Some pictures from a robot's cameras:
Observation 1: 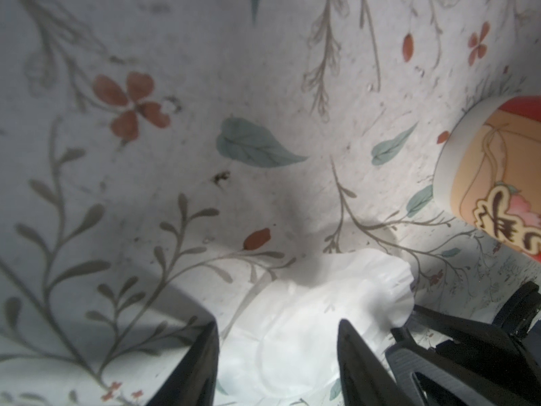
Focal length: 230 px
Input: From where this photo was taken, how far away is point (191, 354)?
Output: It's about 7.6 centimeters away.
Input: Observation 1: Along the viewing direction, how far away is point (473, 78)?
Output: Its depth is about 10.0 centimeters.
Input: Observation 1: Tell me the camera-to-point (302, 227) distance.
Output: About 9.3 centimeters from the camera.
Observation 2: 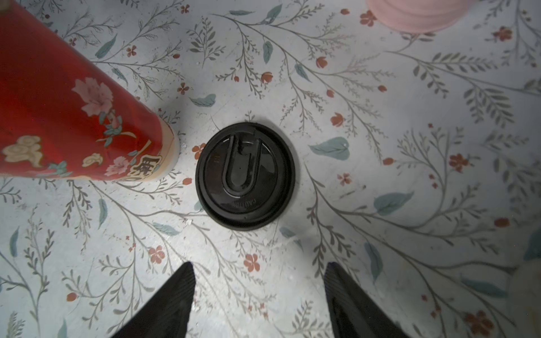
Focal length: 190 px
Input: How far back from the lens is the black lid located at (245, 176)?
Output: That's 15.4 centimeters.
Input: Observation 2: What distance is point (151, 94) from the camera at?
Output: It's about 20.4 centimeters away.
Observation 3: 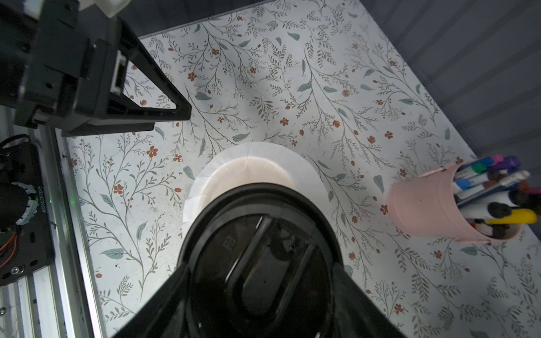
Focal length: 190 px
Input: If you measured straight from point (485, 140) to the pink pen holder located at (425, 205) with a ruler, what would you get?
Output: My estimate is 24.2 centimeters.
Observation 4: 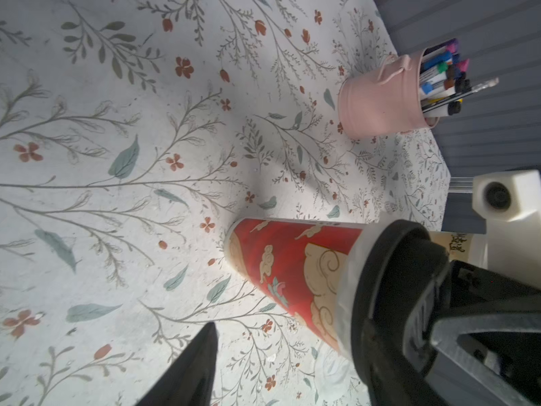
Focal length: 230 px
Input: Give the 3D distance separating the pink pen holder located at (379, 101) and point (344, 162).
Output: They're about 9.8 centimeters apart.
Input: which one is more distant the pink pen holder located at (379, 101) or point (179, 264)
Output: It's the pink pen holder located at (379, 101).
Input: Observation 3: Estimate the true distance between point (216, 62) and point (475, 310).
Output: Just about 62.5 centimeters.
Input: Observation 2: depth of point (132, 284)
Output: Approximately 17.1 centimeters.
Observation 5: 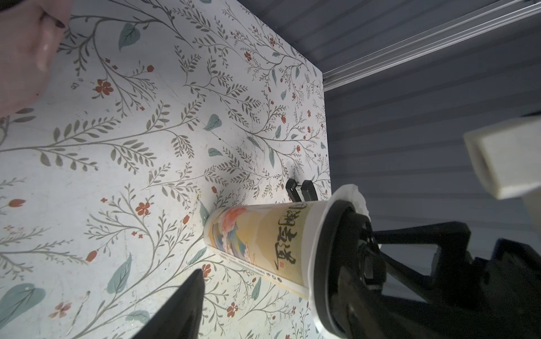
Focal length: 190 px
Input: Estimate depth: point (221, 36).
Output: About 28.7 centimeters from the camera.
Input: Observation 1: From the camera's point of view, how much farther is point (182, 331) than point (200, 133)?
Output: 2.6 centimeters.
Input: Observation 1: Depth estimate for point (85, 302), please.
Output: Maybe 6.9 centimeters.
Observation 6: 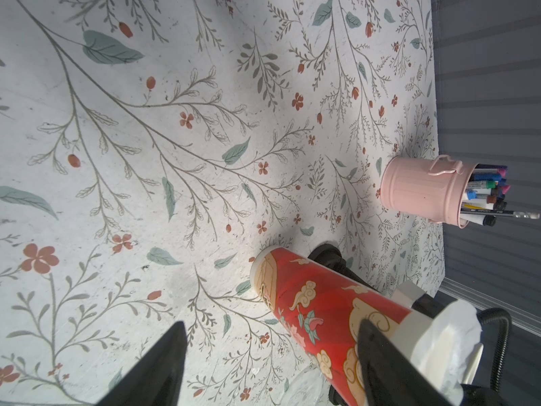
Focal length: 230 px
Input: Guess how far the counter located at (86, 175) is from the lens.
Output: 15.4 centimeters or so.
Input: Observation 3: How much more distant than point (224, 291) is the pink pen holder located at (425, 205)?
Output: That's about 17.9 centimeters.
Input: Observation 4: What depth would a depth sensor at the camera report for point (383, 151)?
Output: That's 44.0 centimeters.
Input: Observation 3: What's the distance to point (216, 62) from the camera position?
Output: Maybe 40.2 centimeters.
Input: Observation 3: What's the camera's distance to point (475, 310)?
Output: I'd estimate 31.1 centimeters.
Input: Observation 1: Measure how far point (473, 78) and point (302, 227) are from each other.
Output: Around 10.0 centimeters.
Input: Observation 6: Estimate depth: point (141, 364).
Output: Around 7.1 centimeters.
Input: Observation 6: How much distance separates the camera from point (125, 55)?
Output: Estimated at 15.3 centimeters.
